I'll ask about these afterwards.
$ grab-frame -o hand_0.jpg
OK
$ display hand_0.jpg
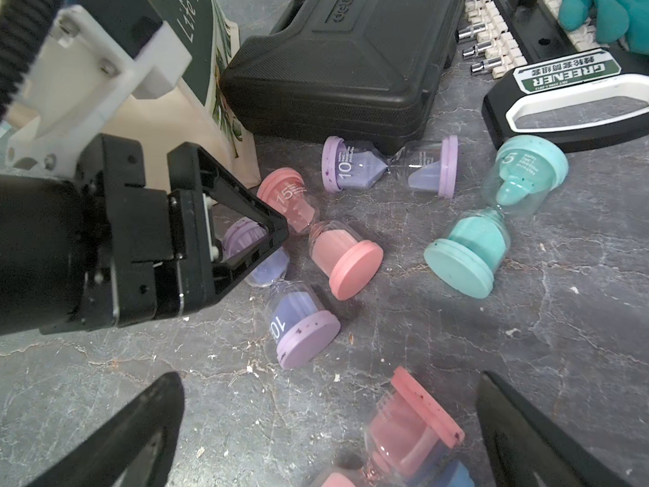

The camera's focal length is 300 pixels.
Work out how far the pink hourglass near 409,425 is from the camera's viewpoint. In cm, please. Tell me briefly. 15.3 cm or so.
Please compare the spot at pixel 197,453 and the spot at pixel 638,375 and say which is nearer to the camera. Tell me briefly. The spot at pixel 638,375 is nearer.
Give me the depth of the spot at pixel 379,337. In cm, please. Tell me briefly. Around 20.8 cm.
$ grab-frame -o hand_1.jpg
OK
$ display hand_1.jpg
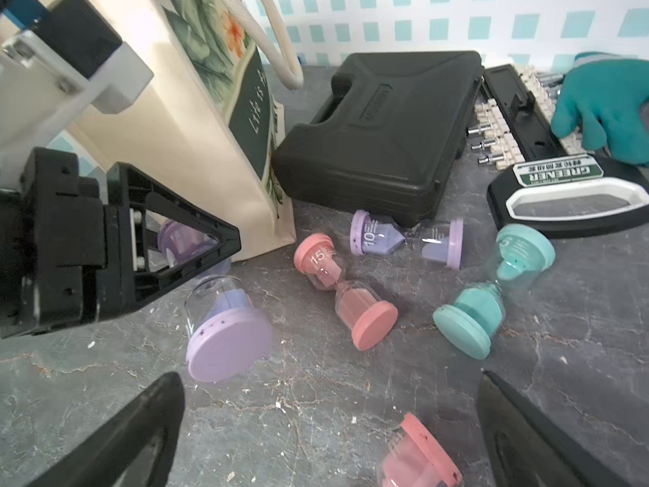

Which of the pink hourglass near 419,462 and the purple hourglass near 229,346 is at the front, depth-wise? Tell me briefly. It looks like the purple hourglass is nearer.
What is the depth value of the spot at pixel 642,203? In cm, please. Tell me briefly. Roughly 25.1 cm.
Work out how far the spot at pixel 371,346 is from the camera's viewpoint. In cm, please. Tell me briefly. Estimated at 25.5 cm.
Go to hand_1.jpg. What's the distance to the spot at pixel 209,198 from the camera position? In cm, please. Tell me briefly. It's roughly 29.5 cm from the lens.
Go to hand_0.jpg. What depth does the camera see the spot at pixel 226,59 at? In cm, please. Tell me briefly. The camera is 32.5 cm from the spot at pixel 226,59.
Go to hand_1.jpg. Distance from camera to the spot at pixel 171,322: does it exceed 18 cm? Yes
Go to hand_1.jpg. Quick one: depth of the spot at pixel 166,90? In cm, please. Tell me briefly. 20.6 cm or so.
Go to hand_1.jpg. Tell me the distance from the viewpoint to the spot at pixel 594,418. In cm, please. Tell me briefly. About 19.9 cm.
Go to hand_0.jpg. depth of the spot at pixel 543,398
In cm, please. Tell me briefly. The camera is 17.1 cm from the spot at pixel 543,398.
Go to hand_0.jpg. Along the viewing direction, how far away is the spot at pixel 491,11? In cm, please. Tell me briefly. That's 29.0 cm.
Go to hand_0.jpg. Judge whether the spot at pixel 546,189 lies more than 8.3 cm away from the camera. Yes
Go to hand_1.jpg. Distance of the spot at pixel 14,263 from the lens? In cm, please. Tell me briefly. I'd say 12.5 cm.
